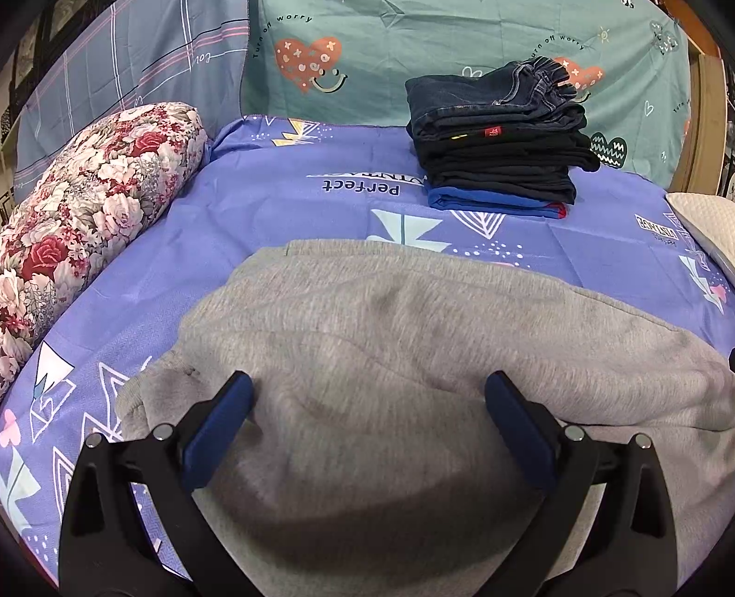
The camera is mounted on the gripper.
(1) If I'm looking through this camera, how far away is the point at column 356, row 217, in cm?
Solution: The point at column 356, row 217 sits about 32.8cm away.
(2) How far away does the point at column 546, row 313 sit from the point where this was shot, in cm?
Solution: Maybe 18.9cm.
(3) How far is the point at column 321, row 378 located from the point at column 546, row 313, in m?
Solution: It's about 0.173m.
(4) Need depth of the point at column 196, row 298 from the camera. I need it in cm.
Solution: 24.3cm, roughly.
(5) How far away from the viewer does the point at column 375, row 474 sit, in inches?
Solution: Close to 3.7in.
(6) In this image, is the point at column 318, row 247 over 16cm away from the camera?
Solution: yes
